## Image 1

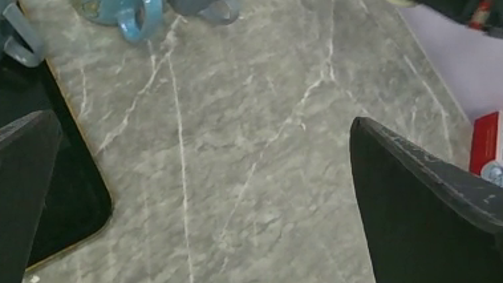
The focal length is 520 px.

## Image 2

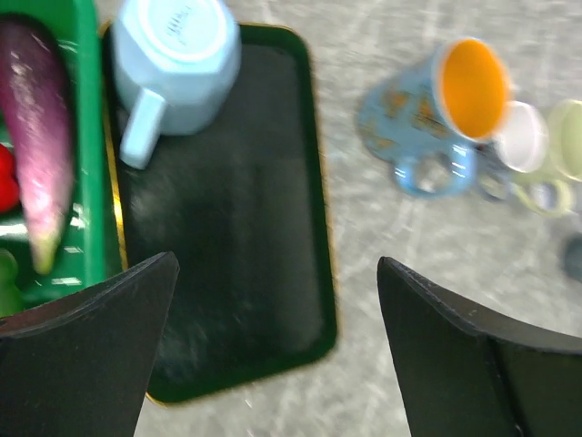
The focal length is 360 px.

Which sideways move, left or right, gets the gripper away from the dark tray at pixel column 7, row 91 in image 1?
right
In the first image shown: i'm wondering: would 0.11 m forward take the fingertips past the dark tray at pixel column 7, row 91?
no
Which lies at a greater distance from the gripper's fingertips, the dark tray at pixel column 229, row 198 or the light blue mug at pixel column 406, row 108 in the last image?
the light blue mug
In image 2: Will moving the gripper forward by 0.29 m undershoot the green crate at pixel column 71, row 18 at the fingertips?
no
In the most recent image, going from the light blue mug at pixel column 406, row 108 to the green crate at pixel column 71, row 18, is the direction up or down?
up
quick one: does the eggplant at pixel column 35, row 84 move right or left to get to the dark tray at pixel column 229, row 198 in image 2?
right
